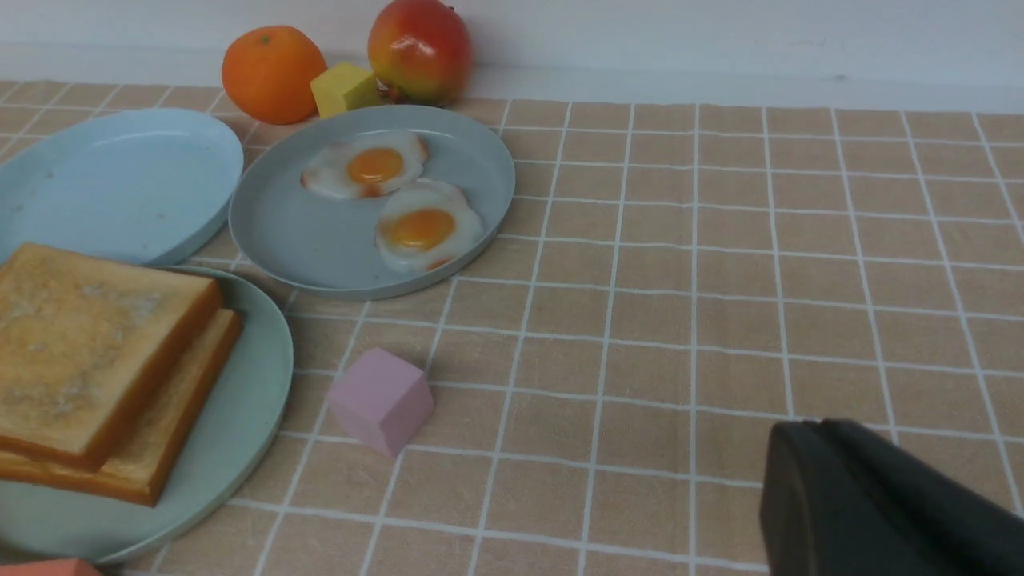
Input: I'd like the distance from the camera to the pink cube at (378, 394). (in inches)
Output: Roughly 13.7 in.
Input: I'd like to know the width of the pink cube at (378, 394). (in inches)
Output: I'd say 1.8 in.
